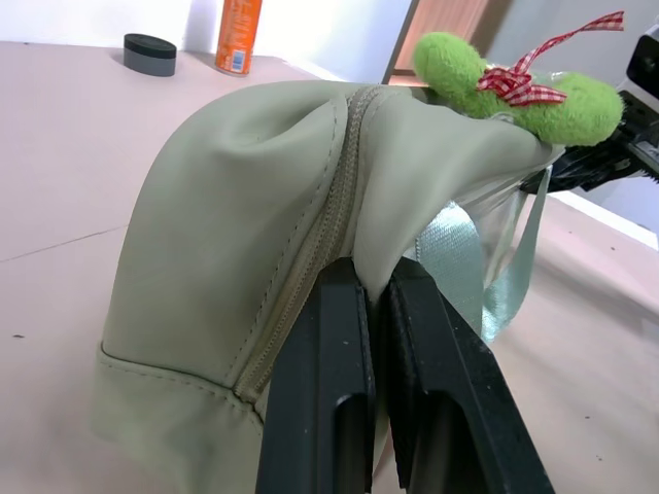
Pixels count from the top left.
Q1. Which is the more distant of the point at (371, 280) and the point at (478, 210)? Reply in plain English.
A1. The point at (478, 210) is farther.

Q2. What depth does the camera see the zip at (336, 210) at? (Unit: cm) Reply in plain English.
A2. About 10 centimeters from the camera.

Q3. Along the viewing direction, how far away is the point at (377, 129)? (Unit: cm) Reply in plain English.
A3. Close to 10 centimeters.

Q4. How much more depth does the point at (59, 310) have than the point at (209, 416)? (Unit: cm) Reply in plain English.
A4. Something like 9 centimeters.

